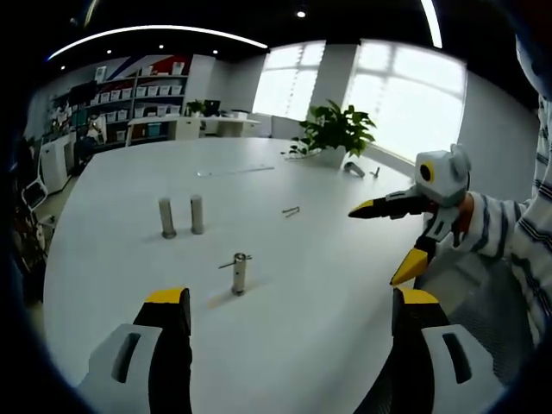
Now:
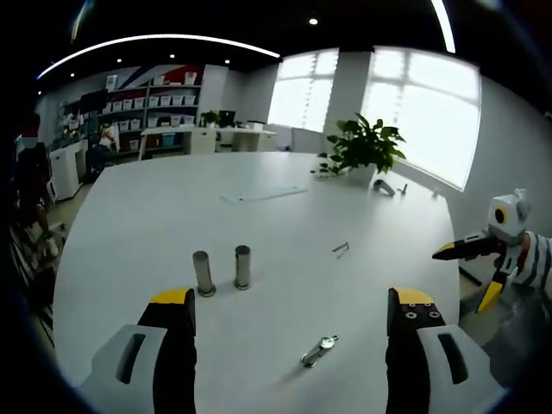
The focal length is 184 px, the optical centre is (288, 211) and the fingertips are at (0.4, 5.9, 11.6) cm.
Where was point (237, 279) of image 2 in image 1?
[193, 225]
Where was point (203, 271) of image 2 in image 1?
[166, 216]
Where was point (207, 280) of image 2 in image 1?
[169, 225]
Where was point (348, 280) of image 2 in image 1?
[292, 235]
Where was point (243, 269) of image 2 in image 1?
[197, 214]
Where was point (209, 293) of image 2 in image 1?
[170, 235]
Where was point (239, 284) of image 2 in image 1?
[195, 230]
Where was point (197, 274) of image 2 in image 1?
[162, 220]
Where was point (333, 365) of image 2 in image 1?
[260, 291]
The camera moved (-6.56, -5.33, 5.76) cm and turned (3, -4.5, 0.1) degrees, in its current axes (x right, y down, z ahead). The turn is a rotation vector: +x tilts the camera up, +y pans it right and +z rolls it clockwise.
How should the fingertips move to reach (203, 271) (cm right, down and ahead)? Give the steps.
Match in image 1: (166, 216)
Lens distortion: too large to triangulate
Depth ≈ 18.9 cm
Right of the camera ≈ -9.9 cm
Down from the camera ≈ 7.0 cm
Offset = (right, down, depth) − fingertips = (-9.9, 7.0, 18.9) − (0.4, 5.9, 11.6) = (-10.3, 1.1, 7.3) cm
Would closing now pinch that exact spot? no
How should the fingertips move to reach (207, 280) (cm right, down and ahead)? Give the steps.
Match in image 1: (169, 225)
Lens distortion: too large to triangulate
Depth ≈ 19.9 cm
Right of the camera ≈ -10.0 cm
Down from the camera ≈ 8.6 cm
Offset = (right, down, depth) − fingertips = (-10.0, 8.6, 19.9) − (0.4, 5.9, 11.6) = (-10.4, 2.7, 8.3) cm
Would closing now pinch that exact spot? no
